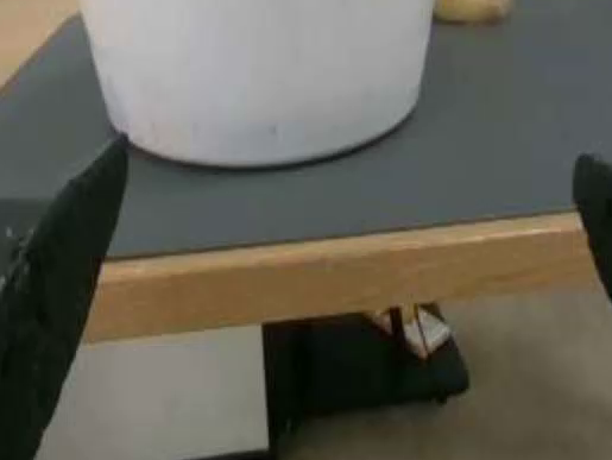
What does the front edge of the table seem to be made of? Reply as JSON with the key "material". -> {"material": "wood"}
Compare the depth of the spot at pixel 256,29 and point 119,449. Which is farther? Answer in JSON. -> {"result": "point 119,449"}
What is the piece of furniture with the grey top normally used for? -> It is normally used for holding things at a convenient height to work on.
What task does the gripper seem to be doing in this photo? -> Reaching toward a white container
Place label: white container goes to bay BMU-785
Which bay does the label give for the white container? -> BMU-785
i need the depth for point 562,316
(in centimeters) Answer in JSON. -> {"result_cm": 151.0}
